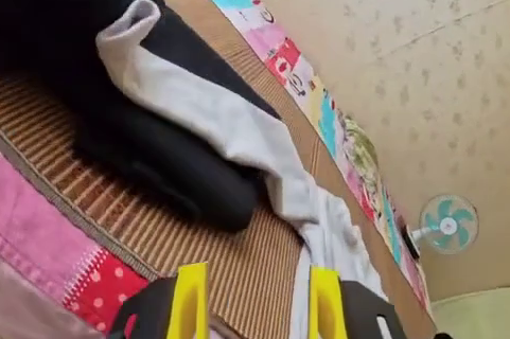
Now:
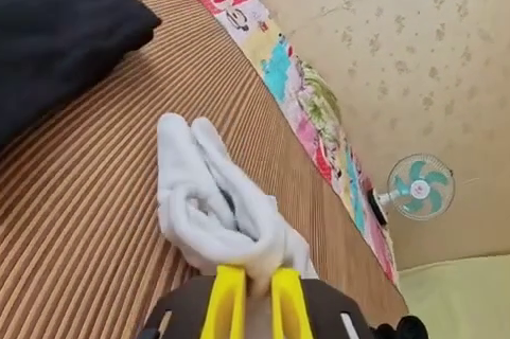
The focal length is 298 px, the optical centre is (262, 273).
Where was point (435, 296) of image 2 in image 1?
[465, 325]
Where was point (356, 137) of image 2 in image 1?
[391, 180]
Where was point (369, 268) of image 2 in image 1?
[406, 296]
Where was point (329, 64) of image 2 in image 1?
[366, 115]
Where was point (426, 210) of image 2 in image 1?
[455, 244]
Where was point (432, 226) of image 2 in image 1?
[460, 259]
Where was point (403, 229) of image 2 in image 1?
[434, 263]
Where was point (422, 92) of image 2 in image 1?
[447, 137]
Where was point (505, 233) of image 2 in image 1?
out of view
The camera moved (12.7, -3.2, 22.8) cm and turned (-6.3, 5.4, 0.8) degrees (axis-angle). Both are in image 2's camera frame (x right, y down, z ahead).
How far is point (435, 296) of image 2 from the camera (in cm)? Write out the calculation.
In image 1: (465, 325)
Lens distortion: too large to triangulate
Estimated depth ≈ 233.5 cm
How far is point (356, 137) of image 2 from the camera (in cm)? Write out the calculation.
In image 1: (391, 180)
Lens distortion: too large to triangulate
Estimated depth ≈ 171.5 cm
